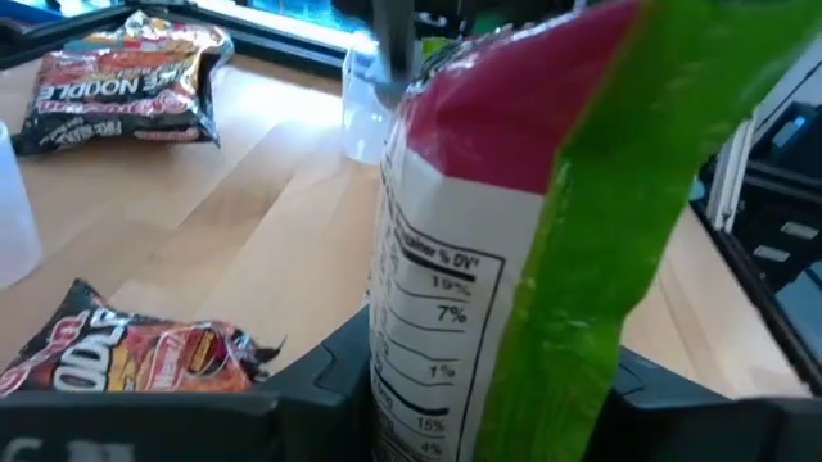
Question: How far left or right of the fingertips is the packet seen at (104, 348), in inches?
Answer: left: 5.4

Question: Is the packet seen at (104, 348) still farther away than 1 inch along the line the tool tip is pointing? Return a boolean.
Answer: True

